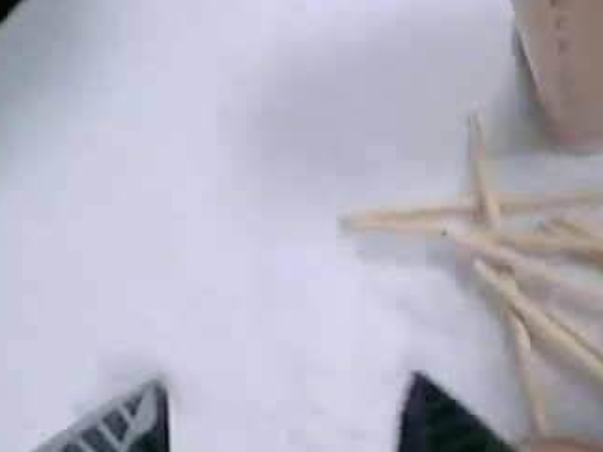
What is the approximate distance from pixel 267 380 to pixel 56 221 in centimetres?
15.0

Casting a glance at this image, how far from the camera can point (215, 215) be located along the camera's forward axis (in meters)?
0.400

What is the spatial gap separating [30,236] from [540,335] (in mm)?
261

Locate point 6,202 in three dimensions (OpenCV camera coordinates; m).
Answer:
(-0.162, -0.013, 0.451)

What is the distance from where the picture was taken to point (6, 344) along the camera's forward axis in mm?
426

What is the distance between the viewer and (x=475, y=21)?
379 millimetres

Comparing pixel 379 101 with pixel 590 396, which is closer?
pixel 590 396

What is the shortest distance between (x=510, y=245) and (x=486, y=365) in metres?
0.049

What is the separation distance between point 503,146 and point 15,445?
0.271 meters

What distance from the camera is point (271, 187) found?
1.291ft

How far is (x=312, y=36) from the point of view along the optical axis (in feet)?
1.336

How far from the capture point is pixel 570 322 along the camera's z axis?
33.1 cm

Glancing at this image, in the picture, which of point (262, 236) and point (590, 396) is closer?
point (590, 396)

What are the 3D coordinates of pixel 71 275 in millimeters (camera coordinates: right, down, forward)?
(-118, 25, 423)

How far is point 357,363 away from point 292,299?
0.136ft

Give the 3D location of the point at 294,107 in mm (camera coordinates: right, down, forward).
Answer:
(-4, -56, 400)

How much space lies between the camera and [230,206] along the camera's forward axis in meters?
0.399

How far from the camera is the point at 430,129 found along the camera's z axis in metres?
0.372

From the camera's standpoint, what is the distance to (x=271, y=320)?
37.6 cm

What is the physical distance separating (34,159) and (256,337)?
170 mm
